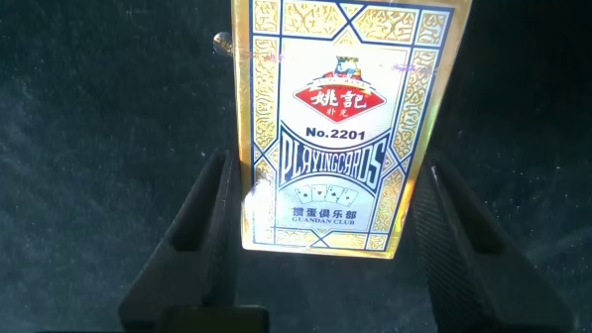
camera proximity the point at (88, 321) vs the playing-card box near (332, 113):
the playing-card box near (332, 113)
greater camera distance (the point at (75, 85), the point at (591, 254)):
the point at (591, 254)
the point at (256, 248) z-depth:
13.8 centimetres
